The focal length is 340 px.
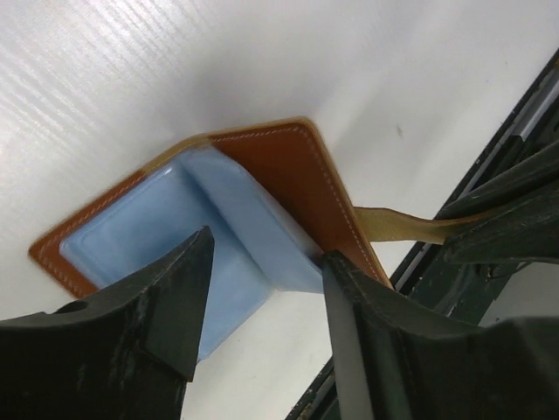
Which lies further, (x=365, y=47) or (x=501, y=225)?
(x=365, y=47)

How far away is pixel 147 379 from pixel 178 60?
0.14m

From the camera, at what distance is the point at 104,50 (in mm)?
142

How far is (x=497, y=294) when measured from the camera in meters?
0.37

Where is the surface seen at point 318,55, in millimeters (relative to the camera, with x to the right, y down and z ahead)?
(21, -91, 196)

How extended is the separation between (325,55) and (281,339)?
7.06 inches

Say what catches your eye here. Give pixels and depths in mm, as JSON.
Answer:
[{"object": "tan card", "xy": [402, 226], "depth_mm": 125}, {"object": "card holder", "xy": [288, 179], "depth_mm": 125}, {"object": "table", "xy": [175, 79], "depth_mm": 159}]

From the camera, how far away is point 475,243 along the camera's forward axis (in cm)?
10.6

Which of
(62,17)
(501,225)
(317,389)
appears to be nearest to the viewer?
(501,225)

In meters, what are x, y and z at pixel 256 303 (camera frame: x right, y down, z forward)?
(-0.014, 0.050, 0.193)

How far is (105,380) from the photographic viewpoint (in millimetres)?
61

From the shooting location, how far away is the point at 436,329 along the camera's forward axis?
0.06 meters

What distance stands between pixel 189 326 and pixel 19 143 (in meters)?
0.10

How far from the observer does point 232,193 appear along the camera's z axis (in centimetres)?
13.9

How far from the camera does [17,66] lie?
12.9 centimetres

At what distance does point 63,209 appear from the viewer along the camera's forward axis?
146mm

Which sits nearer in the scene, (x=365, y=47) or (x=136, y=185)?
(x=136, y=185)

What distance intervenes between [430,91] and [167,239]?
21.4 cm
